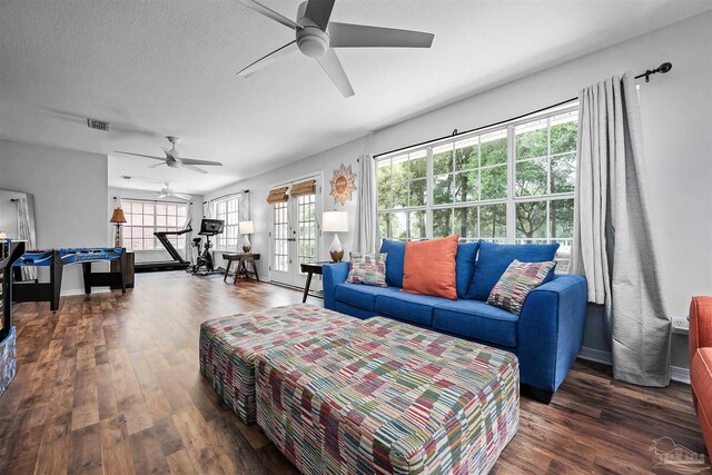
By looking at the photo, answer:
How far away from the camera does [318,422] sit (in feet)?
3.34

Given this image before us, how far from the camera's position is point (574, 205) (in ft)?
7.74

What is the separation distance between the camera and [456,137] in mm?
3215

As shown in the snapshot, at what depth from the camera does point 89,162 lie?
4.98 m

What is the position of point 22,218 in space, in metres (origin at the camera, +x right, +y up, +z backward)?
(-4.94, 0.28, -4.37)

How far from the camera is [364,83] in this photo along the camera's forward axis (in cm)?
286

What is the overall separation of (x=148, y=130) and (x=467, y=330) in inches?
180

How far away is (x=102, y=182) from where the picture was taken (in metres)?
5.09

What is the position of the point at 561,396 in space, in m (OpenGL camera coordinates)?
(1.23, -0.96, -1.77)

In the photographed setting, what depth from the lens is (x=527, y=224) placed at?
274cm

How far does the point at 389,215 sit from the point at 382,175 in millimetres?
581

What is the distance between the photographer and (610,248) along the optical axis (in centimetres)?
217

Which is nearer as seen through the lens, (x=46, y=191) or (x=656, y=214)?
(x=656, y=214)

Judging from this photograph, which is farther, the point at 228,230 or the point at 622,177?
the point at 228,230

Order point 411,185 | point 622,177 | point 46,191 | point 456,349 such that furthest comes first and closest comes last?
point 46,191, point 411,185, point 622,177, point 456,349

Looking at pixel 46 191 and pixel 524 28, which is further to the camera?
pixel 46 191

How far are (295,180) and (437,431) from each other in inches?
208

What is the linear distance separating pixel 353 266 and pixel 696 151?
2738mm

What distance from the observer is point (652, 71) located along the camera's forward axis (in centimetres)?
206

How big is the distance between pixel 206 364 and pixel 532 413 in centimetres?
194

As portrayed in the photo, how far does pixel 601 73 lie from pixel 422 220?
2.00m

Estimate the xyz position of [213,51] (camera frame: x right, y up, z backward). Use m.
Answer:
(-1.13, 1.47, -2.33)

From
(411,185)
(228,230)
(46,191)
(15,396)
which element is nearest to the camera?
(15,396)
